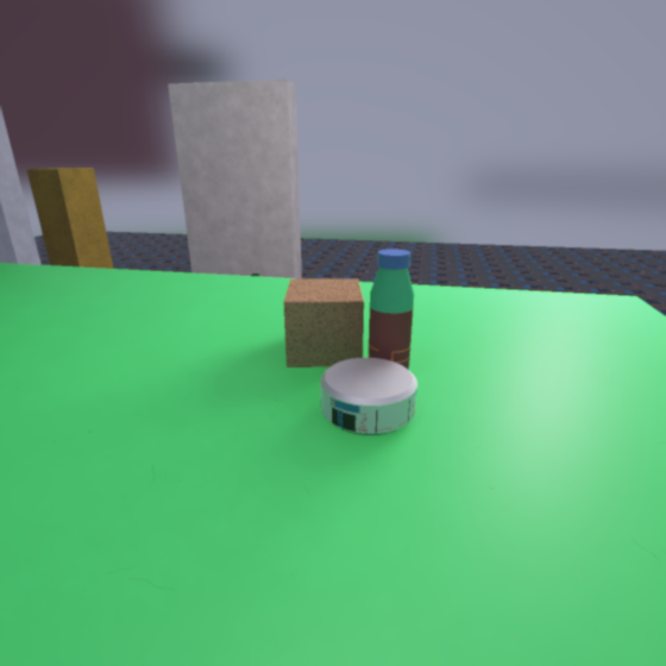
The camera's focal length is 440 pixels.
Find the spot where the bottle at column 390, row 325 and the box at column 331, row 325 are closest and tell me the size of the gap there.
Approx. 12 millimetres

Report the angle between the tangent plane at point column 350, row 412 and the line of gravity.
Approx. 0°

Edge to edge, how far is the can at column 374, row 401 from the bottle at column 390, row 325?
Approx. 7 millimetres

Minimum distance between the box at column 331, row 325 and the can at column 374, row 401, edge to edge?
Approx. 46 millimetres

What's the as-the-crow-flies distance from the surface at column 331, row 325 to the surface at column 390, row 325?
Approx. 73 millimetres

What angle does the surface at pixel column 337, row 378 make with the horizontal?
Approx. 0°

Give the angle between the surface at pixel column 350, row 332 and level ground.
Approx. 90°

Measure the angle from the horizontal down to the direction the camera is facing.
Approx. 22°

